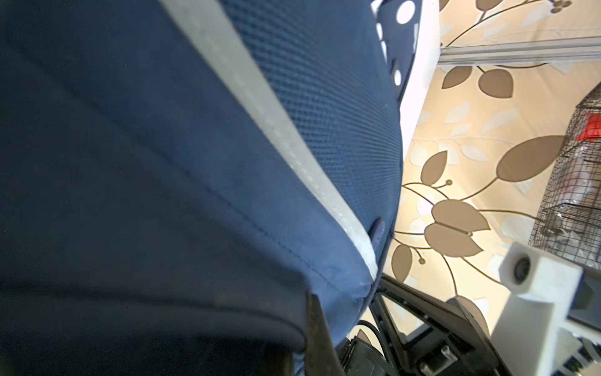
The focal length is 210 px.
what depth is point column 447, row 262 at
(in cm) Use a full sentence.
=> Point column 447, row 262 is at a depth of 58.2 centimetres.
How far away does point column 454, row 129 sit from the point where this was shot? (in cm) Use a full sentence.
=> Point column 454, row 129 appears at a camera distance of 62.5 centimetres.
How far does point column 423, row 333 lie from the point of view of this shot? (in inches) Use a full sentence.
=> The distance from the camera to point column 423, row 333 is 6.7 inches.
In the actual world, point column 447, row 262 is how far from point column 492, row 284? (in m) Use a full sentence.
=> Point column 447, row 262 and point column 492, row 284 sit about 0.100 metres from each other.
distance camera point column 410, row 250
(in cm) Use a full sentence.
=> The distance between the lens and point column 410, row 250 is 63.8 centimetres.
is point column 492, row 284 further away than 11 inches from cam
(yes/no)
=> yes
